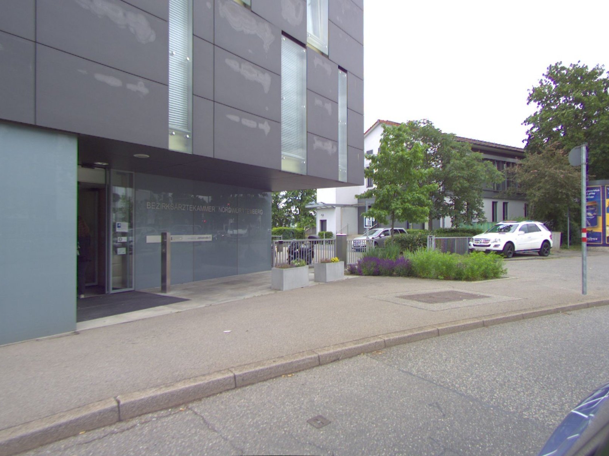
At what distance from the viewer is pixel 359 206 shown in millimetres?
35373

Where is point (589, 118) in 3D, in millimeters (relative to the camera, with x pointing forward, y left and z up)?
(27261, -19469, 7244)

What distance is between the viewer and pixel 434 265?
38.1 feet

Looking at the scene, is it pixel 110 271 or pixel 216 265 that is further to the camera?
pixel 216 265

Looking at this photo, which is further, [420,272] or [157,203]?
[420,272]

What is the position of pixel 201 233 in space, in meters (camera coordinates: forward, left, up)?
(10.58, 2.93, -0.16)

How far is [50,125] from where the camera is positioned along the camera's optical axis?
4865mm

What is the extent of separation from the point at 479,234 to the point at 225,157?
642 inches

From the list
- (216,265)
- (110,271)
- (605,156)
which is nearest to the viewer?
(110,271)

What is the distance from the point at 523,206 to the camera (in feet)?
110

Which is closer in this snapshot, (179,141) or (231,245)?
(179,141)

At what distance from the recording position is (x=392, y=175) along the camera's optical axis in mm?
14363

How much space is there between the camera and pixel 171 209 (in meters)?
9.71

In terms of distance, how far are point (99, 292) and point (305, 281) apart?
4824 millimetres

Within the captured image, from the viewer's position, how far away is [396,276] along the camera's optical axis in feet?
36.8

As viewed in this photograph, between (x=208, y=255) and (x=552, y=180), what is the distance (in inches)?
897

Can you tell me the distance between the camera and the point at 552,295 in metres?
7.67

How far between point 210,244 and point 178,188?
76.1 inches

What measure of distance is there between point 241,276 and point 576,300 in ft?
26.2

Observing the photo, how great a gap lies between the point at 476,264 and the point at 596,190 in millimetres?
18352

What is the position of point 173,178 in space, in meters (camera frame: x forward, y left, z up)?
(9.79, 3.47, 1.26)

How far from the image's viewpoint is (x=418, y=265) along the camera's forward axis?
11445 mm

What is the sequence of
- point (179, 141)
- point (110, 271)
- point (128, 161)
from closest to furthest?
point (179, 141), point (128, 161), point (110, 271)
